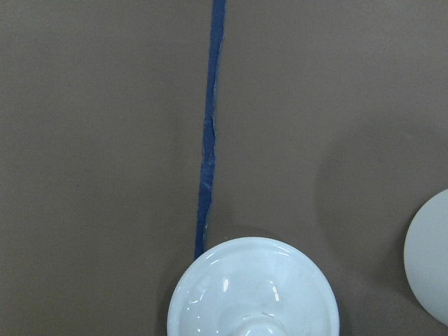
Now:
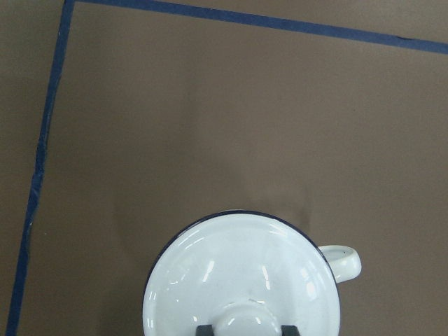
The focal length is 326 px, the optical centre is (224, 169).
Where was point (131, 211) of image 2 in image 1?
[331, 198]
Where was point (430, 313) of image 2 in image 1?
out of view
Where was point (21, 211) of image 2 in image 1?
[191, 211]
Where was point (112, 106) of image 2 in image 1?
[293, 70]
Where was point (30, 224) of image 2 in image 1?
[205, 227]
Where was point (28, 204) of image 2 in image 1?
[199, 202]
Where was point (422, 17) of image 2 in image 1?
out of view
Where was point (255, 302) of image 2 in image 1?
out of view
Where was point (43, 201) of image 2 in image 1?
[218, 196]
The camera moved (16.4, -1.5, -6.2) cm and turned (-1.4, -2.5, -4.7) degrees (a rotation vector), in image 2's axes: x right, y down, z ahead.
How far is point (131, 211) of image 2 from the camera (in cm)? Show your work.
Same point in image 1: (331, 198)
Lens distortion: small
Without the rotation = (331, 198) rotated by (1.4, 2.5, 4.7) degrees = (344, 200)
Parallax in x = 344 - 131 = 213 px
Pixels from centre = 344 - 224 = 120 px
Depth = (focal length * move right - pixels from centre * move ahead) / parallax = (326 * 16.4 - 120 * (-6.2)) / 213 = (5346.4 - (-744)) / 213 = 6090.4 / 213 = 28.6 cm
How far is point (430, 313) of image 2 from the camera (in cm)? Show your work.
Same point in image 1: out of view, so can't triangulate
Depth ≈ 27.7 cm
